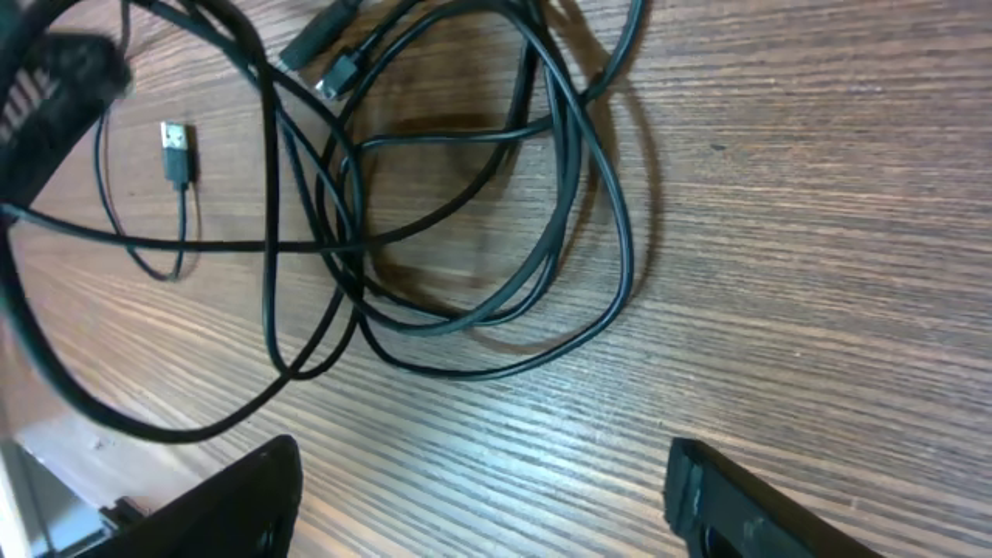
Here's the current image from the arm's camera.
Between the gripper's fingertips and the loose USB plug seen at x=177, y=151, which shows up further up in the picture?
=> the loose USB plug seen at x=177, y=151
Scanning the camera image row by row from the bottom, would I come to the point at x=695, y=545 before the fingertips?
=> yes
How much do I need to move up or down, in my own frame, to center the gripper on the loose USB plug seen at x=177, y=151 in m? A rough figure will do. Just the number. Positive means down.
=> -0.02
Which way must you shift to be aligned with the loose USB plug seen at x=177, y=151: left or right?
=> left
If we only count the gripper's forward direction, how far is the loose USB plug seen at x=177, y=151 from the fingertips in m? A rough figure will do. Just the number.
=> 0.19
